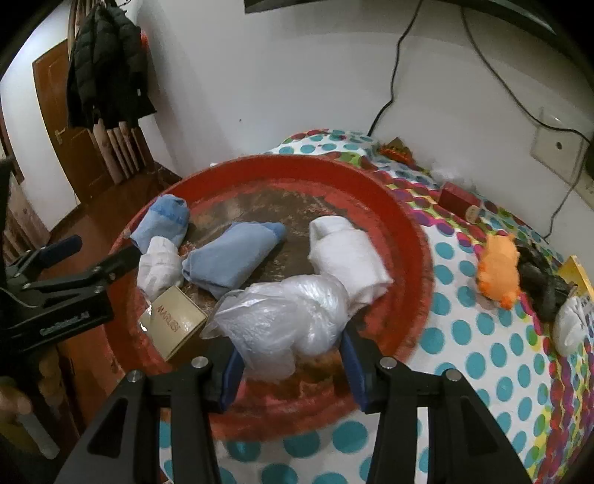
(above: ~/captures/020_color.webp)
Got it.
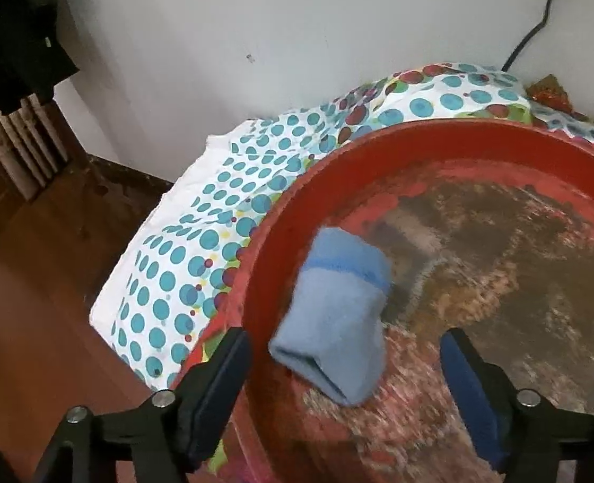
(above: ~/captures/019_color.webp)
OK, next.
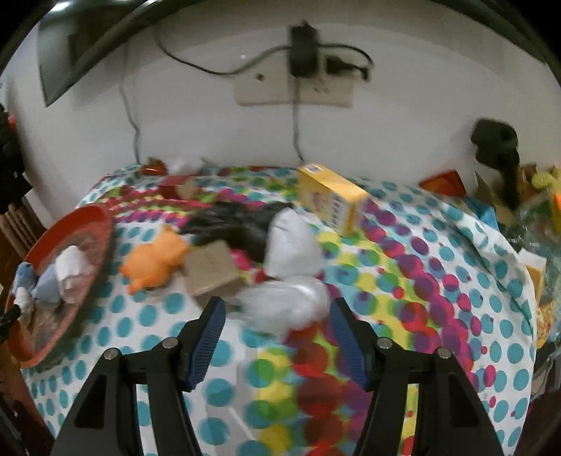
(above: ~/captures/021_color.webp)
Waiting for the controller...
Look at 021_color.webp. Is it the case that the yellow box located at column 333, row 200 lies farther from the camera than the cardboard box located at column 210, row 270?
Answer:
Yes
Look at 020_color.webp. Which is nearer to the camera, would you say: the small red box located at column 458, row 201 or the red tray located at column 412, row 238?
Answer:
That's the red tray.
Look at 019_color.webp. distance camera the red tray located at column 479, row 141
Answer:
I'd estimate 23.3cm.
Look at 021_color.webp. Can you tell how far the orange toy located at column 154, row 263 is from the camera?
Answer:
Estimated at 18.2cm.
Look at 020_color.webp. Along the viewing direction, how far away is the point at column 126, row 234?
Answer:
It's 21.6cm away.
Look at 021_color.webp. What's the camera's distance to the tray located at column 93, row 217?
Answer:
Maybe 29.9cm.
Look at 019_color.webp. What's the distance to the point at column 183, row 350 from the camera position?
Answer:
34.8cm, roughly.
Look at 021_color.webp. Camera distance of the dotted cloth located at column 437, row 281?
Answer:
Looks like 17.9cm.
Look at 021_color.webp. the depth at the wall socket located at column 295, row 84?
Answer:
Somewhere near 23.7cm.
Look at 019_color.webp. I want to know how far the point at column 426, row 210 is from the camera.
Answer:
Somewhere near 22.3cm.
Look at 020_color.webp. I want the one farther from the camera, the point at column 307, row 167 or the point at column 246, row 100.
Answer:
It would be the point at column 246, row 100.
